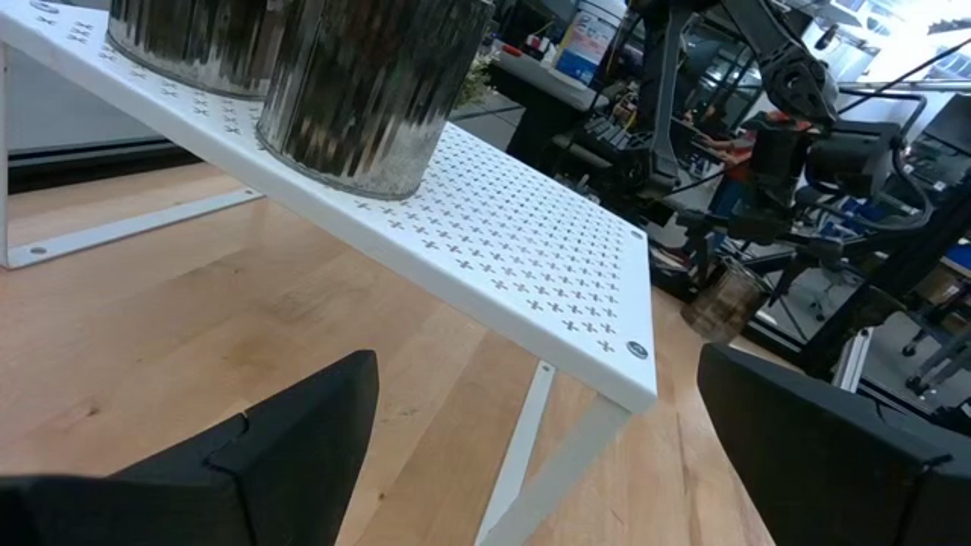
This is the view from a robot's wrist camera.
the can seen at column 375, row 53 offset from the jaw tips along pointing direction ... 10.0 centimeters
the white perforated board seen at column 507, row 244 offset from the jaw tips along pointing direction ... 12.8 centimeters
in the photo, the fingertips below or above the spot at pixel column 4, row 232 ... Below
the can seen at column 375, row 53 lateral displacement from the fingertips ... Left: 5.3 centimeters
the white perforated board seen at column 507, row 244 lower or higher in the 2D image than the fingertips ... Higher
